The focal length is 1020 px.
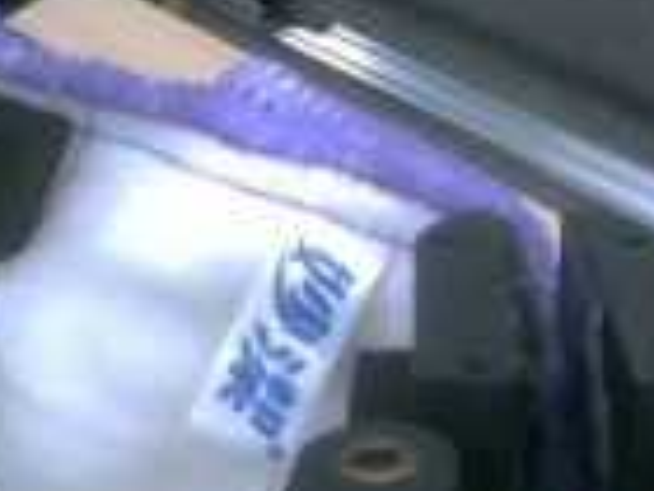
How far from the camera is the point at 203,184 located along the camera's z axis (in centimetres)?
13.2

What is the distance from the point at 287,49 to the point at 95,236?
59.17 inches

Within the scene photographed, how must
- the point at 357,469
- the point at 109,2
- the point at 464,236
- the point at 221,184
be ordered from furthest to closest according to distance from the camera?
the point at 109,2 → the point at 221,184 → the point at 464,236 → the point at 357,469

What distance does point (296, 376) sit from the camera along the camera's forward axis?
12.9cm

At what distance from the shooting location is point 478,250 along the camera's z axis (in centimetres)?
9.3

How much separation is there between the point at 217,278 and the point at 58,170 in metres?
0.026

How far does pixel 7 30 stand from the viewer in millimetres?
134

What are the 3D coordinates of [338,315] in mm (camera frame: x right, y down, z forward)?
(2, 9, 124)

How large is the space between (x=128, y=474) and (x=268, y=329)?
1.14 inches

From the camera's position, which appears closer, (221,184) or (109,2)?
(221,184)

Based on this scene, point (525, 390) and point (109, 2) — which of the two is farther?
point (109, 2)

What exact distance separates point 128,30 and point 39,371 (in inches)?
20.74

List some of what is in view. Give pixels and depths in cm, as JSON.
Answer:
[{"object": "blue-printed label", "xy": [287, 343], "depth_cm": 12.9}, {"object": "cloth", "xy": [25, 437], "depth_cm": 14.2}]

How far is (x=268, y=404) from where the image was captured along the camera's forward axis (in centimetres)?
13.1

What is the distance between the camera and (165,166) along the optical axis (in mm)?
134

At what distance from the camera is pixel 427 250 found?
9.3cm

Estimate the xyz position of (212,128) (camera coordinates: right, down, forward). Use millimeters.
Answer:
(-14, -15, 133)

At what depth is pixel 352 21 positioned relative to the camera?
1.665 m
